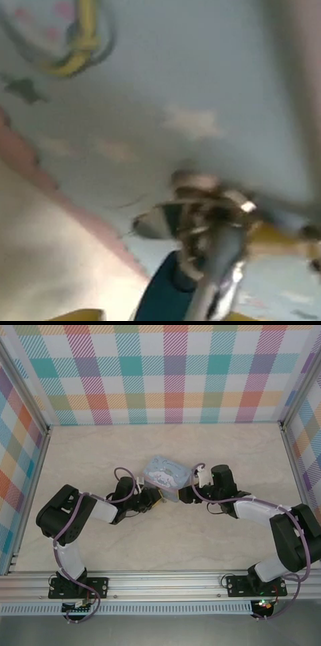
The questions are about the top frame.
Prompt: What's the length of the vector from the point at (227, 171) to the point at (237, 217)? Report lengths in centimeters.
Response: ~0.8 centimeters

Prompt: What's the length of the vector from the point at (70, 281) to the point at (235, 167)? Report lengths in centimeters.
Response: ~6.4 centimeters

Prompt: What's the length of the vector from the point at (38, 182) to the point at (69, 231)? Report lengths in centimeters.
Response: ~1.8 centimeters

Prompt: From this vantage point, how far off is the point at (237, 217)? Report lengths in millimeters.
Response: ~73 millimeters

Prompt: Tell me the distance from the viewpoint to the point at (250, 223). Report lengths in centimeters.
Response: ~7.4 centimeters

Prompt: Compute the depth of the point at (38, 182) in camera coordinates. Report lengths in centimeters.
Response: ~10.1 centimeters

